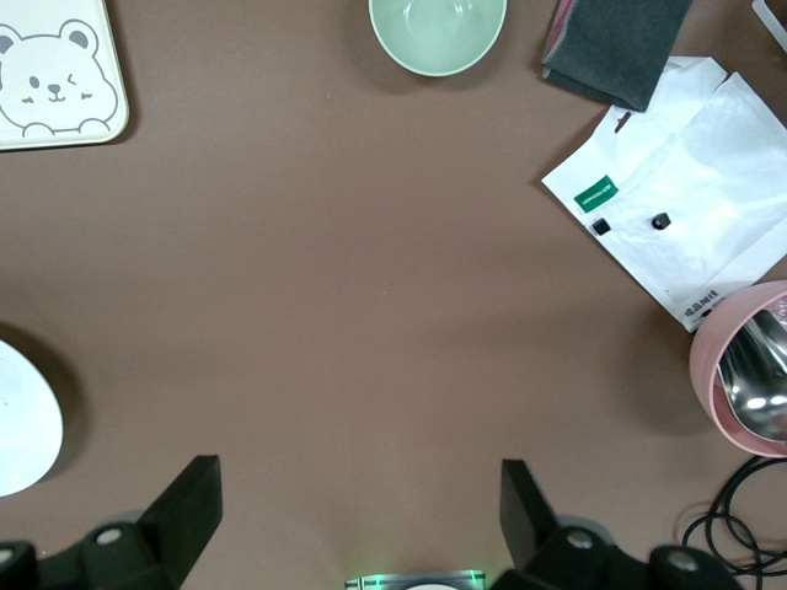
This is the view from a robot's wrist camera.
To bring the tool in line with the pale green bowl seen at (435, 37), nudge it right.
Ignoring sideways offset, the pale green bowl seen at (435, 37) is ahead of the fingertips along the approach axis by 326mm.
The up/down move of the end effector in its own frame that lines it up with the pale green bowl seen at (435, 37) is 275mm up.
